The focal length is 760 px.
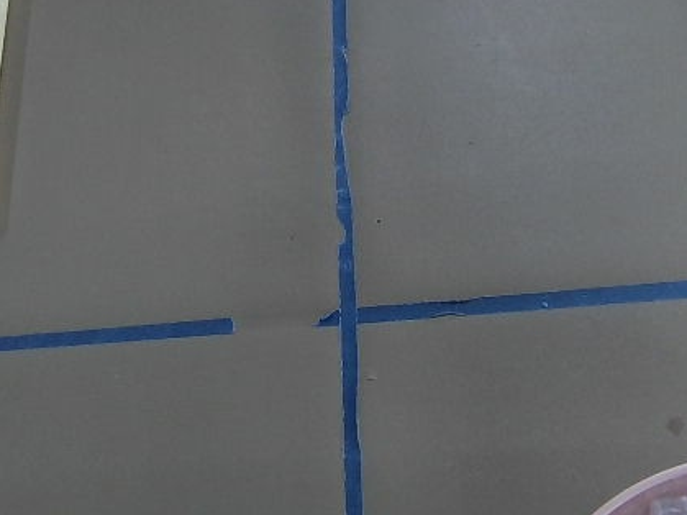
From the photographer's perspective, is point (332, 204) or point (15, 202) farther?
point (15, 202)

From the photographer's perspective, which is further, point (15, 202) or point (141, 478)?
point (15, 202)

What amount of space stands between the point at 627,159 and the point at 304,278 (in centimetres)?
20.3

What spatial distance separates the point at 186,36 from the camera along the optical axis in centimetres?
53.1

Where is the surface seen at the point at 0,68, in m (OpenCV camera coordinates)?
(-0.253, -0.140, 0.557)

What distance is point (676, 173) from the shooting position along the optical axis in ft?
1.429

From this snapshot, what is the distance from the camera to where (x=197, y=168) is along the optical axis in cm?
50.1

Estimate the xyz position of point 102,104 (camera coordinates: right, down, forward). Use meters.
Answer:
(-0.169, -0.108, 0.530)

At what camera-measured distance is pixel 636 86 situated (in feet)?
1.489

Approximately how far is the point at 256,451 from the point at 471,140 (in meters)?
0.228

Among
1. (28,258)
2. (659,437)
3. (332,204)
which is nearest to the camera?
(659,437)

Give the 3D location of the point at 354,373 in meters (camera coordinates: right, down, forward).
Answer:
(0.007, 0.068, 0.443)

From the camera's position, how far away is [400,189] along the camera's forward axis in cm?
46.8

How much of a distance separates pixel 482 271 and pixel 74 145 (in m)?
0.294

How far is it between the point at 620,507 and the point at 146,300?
0.303 meters

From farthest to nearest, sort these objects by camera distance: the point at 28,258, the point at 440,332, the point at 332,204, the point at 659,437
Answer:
the point at 28,258, the point at 332,204, the point at 440,332, the point at 659,437

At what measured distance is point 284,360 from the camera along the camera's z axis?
0.454m

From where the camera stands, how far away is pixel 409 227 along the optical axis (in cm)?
46.0

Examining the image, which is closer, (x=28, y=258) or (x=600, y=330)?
(x=600, y=330)

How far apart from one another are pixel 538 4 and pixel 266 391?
0.296 meters

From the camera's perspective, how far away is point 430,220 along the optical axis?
1.504ft

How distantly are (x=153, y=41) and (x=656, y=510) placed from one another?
0.430 m

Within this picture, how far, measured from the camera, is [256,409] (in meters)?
0.450
